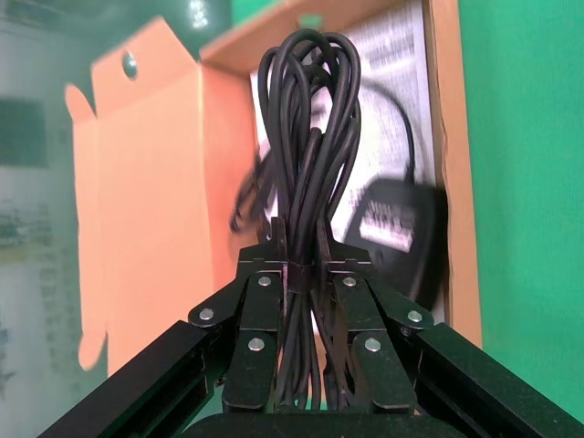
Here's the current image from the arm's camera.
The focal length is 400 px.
Which is at a greater distance from the camera, the black mouse at (397, 229) or the surface at (535, 74)?
A) the surface at (535, 74)
B) the black mouse at (397, 229)
Answer: B
For this image, is the camera closer to the surface at (536, 345) or not, when compared with the surface at (297, 174)?
A) No
B) Yes
Answer: A
Could you figure out which of the surface at (450, 122) and the surface at (109, 237) is farther away?
A) the surface at (450, 122)
B) the surface at (109, 237)
Answer: B
For this image, determine the depth of the surface at (102, 193).
A) 175.7 cm
B) 84.1 cm
C) 40.2 cm
Answer: C
What distance is the surface at (223, 315) from the camera at?
A) 5.2 cm
B) 10.8 cm
C) 2.5 cm
D) 1.2 cm
Answer: B
